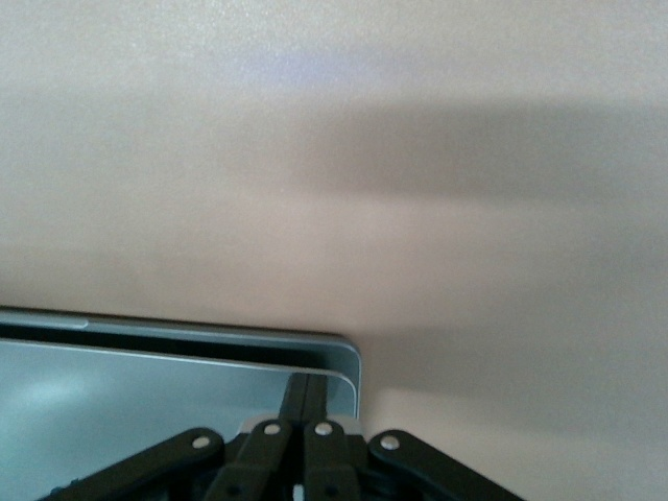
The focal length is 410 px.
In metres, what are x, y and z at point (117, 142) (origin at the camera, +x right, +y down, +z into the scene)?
(-0.087, -0.044, 0.159)

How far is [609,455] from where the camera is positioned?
19.1 cm

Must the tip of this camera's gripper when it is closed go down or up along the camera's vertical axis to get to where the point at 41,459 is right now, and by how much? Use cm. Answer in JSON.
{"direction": "down", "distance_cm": 4.8}

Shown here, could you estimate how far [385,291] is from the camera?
6.73 inches

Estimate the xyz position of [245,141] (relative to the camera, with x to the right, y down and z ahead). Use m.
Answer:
(-0.035, -0.042, 0.154)

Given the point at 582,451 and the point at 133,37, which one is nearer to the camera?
the point at 133,37

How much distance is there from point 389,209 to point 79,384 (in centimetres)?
16.2

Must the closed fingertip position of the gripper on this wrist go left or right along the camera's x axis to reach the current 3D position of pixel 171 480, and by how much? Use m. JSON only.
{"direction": "left", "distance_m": 0.029}

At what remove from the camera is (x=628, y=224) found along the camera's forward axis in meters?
0.150

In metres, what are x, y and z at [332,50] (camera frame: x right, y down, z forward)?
(-0.001, -0.070, 0.139)

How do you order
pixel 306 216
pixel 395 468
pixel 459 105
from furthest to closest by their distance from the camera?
1. pixel 306 216
2. pixel 459 105
3. pixel 395 468

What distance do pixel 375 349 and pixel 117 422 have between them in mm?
128

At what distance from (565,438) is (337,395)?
0.113m

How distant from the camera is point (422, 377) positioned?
0.185 m

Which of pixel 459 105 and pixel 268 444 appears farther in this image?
pixel 459 105

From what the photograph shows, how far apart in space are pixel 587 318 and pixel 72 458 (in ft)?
0.835

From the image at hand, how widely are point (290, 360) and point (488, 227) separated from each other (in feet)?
0.331

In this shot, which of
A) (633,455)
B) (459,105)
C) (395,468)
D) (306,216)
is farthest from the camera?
(633,455)

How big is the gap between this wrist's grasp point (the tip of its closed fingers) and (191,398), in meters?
0.057

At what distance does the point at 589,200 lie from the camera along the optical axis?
0.149 meters

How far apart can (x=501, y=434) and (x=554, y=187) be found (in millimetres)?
121

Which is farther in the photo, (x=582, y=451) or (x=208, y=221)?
(x=582, y=451)

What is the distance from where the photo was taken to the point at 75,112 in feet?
0.513

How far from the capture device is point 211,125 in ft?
0.501

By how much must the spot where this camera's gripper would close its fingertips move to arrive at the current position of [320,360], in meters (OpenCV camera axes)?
(0.004, -0.012, 0.013)

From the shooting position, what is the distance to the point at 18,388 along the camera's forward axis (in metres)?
0.189

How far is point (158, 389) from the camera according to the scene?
0.181 m
